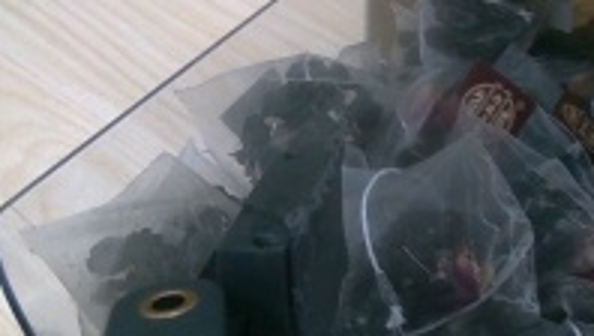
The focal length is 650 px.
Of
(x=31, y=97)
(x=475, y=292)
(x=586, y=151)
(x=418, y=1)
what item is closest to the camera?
(x=475, y=292)

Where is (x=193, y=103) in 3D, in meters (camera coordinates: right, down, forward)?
(-0.024, -0.016, 0.168)

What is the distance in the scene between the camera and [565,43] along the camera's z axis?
0.17 meters

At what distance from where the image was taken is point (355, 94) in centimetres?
16.7

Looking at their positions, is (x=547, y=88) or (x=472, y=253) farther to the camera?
(x=547, y=88)

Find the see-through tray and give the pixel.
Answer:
[85,187]

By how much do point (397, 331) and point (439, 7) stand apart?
3.49 inches

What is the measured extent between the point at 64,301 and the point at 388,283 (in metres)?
0.06

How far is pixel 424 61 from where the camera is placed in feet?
0.55

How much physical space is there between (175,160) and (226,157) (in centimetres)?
6.3

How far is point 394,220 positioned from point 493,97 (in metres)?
0.05

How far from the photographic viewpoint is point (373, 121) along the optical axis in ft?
0.53

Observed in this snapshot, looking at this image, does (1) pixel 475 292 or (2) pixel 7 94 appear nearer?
(1) pixel 475 292

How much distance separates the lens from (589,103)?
0.539 ft

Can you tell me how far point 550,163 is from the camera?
0.15m

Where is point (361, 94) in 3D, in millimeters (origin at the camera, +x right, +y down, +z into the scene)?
(17, -19, 167)

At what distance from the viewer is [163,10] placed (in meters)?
0.30

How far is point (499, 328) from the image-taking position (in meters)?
0.13
